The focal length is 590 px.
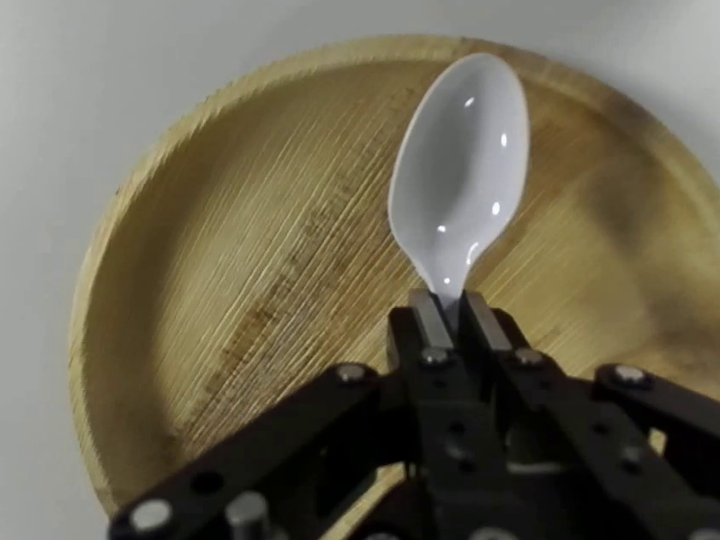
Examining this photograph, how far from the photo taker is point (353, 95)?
0.207m

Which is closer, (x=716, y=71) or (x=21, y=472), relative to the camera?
(x=716, y=71)

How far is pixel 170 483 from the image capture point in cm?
8.8

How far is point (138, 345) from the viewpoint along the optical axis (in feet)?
0.776

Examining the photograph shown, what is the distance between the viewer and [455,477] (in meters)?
0.085

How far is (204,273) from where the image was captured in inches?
9.17

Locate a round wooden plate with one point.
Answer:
(237,234)

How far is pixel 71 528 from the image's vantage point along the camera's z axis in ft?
0.878

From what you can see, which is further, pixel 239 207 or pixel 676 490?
pixel 239 207

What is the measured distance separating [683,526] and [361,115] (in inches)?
6.60

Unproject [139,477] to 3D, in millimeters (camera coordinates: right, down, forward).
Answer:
(-92, 86, 241)

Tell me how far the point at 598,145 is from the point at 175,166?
0.489 feet

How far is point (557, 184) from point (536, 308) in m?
0.049

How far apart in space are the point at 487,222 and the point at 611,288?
9.2 cm

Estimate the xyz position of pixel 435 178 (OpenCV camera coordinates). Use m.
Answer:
(0.021, -0.026, 0.164)

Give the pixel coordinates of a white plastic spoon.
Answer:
(463, 152)

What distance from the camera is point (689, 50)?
215 millimetres

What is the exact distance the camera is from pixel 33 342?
245mm

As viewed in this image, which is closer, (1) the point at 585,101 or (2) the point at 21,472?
(1) the point at 585,101
